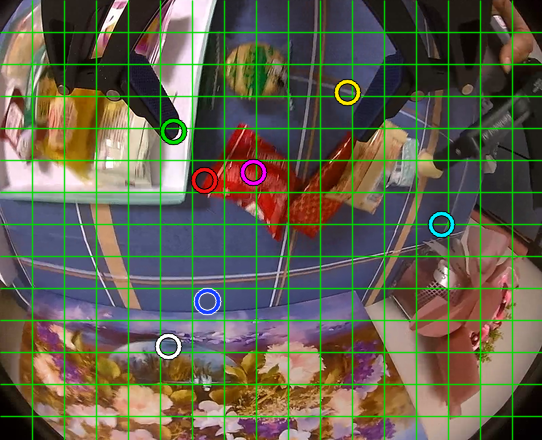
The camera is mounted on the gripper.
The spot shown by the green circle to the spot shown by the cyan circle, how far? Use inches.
20.6

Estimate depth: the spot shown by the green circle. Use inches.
3.7

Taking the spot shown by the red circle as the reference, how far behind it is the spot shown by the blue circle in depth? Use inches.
2.4

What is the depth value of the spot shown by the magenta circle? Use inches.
5.8

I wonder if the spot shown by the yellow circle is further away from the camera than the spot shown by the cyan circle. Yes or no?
No

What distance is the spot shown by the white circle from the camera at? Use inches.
7.7

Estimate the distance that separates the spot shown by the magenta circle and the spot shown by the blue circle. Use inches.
7.7

